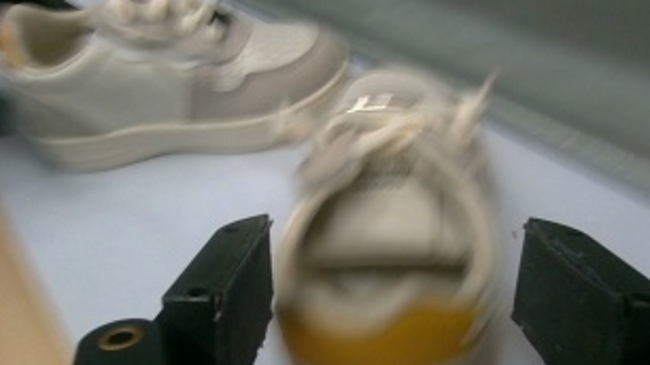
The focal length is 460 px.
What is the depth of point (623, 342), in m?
0.069
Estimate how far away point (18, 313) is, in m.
0.202
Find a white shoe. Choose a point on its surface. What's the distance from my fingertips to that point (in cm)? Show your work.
Where the fingertips would meet: pixel (385, 266), depth ≈ 11.2 cm
White shoe: pixel (151, 75), depth ≈ 20.1 cm
Forward = object depth − fingertip depth = 20.1 − 11.2 = 8.9 cm
Right of the fingertips ≈ -9.5 cm
Down from the fingertips ≈ -7.7 cm
Straight-line distance = √(forward² + right² + down²) = √(8.9² + (-9.5)² + (-7.7)²) = 15.1 cm
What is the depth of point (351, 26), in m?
0.289
